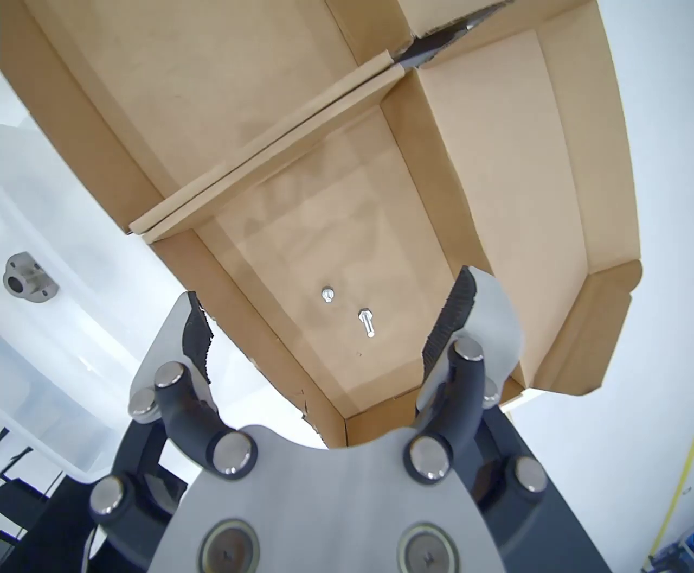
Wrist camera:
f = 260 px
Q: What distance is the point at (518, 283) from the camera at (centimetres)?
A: roughly 22.7 centimetres
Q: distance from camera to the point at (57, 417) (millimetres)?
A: roughly 286 millimetres
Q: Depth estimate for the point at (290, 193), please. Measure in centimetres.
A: roughly 24.0 centimetres
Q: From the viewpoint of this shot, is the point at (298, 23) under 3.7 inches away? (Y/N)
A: N
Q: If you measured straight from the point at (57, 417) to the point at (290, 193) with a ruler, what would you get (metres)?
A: roughly 0.374 metres
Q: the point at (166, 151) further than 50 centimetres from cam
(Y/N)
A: N
